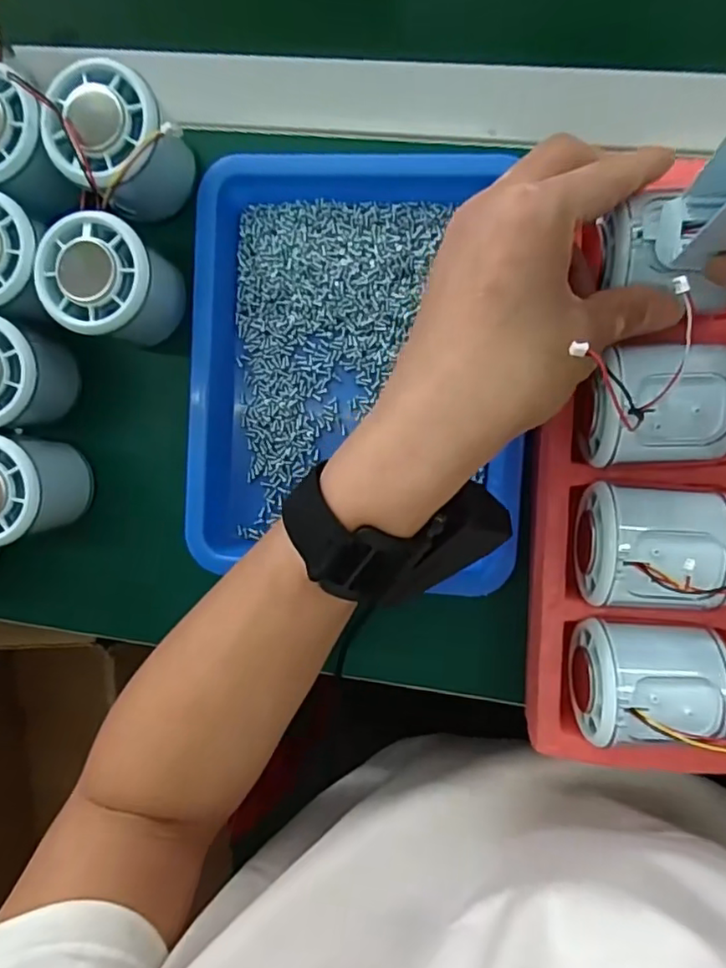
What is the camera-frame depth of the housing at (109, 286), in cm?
30.8
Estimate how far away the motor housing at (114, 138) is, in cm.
30.5
